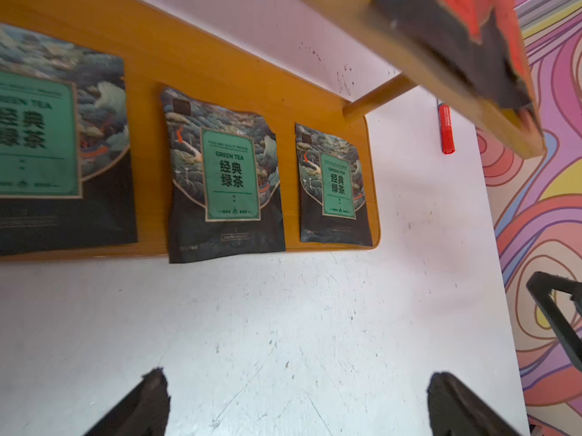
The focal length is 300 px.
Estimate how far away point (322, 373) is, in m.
0.223
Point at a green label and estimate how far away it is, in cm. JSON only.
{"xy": [16, 139], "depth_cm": 11.9}
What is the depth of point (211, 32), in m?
0.206
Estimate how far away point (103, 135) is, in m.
0.140
